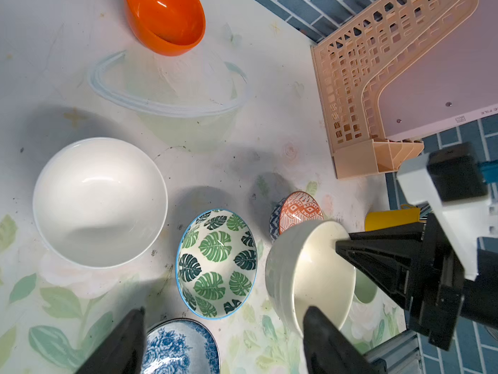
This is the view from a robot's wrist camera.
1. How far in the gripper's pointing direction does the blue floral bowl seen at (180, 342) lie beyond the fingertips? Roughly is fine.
roughly 11 centimeters
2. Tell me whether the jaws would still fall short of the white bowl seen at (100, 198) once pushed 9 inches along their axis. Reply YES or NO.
NO
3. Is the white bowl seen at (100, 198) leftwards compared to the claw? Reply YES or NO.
YES
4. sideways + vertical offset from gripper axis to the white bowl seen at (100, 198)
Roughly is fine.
left: 14 centimeters / down: 6 centimeters
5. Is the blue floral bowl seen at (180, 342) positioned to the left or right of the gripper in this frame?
left
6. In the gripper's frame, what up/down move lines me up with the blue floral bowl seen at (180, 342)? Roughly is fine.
down: 22 centimeters
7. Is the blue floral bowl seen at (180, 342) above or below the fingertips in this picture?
below
